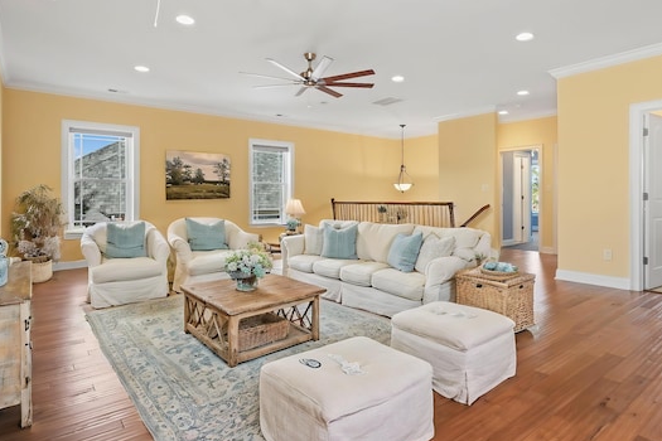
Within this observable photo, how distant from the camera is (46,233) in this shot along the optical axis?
5849 mm

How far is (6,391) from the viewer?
2.17 m

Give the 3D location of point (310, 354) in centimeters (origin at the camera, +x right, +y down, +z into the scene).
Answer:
(-10, 68, 208)

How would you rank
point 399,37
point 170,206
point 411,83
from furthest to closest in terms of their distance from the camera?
point 170,206 > point 411,83 > point 399,37

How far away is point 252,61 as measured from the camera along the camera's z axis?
188 inches

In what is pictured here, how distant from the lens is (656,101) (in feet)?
13.7

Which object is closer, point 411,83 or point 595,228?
point 595,228

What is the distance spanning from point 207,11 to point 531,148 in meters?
6.77

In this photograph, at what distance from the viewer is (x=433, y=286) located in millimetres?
3502

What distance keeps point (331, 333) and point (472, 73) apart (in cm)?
387

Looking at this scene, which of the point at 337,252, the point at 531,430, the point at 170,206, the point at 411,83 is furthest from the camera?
the point at 170,206

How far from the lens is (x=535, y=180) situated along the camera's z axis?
10.7 metres

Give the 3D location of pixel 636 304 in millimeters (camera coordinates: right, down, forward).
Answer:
(3205, 880, 3990)

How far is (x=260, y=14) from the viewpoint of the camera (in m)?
3.52

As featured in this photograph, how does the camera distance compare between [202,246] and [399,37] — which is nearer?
[399,37]

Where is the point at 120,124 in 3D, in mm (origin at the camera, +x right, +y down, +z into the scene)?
(-3408, -1582, 6635)

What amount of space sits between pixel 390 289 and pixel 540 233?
18.3 ft

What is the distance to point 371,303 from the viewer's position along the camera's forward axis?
3.99 metres

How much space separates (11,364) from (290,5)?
3.09 metres

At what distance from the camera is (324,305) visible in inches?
168

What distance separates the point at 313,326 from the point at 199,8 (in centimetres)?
288

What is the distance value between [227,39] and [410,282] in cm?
308

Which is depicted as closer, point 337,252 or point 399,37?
point 399,37
